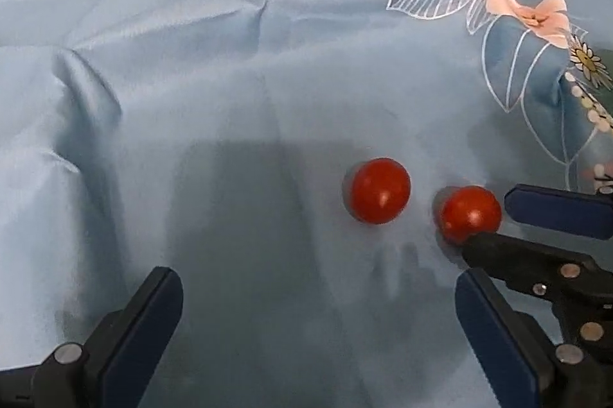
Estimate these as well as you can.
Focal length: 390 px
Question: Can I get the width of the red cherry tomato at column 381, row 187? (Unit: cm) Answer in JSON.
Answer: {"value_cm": 2.5}

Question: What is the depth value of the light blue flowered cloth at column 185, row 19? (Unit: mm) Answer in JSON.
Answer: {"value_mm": 186}

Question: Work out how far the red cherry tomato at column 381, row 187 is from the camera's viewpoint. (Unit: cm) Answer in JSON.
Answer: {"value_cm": 16.2}

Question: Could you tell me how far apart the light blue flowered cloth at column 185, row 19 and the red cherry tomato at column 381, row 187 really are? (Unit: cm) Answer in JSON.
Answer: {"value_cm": 13.0}

